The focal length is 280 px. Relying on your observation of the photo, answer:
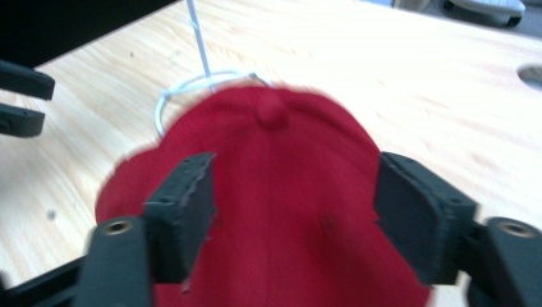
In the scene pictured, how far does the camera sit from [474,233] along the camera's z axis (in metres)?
0.066

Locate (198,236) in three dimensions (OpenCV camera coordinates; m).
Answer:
(-0.020, 0.023, 0.078)

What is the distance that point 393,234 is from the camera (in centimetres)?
8.7

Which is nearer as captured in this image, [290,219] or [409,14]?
[290,219]

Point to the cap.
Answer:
(275, 134)

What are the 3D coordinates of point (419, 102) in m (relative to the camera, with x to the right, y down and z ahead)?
(0.156, -0.052, 0.289)

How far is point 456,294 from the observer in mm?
173

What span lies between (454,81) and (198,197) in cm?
33.5

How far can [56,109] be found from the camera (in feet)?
1.088

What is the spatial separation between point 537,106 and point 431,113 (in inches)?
3.99

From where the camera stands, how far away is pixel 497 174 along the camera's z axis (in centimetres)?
22.7

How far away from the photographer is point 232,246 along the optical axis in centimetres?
16.4

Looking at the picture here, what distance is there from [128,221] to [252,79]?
0.294 m

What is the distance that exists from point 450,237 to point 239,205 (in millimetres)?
130

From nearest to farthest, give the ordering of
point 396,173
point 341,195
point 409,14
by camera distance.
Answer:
point 396,173 < point 341,195 < point 409,14

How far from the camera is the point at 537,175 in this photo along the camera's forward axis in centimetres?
22.4

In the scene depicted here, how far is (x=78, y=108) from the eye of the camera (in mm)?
329

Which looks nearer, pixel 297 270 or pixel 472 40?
pixel 297 270
